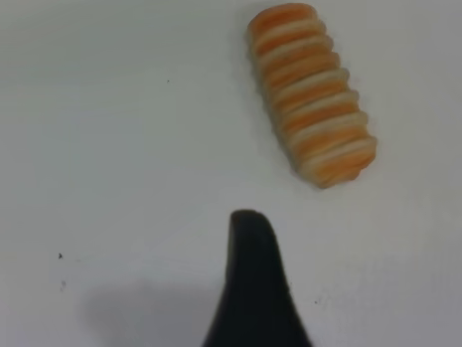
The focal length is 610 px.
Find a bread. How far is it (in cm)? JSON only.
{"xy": [319, 118], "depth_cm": 45.6}
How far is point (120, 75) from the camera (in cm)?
52.2
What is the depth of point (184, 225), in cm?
47.7
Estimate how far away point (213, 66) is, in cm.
52.0
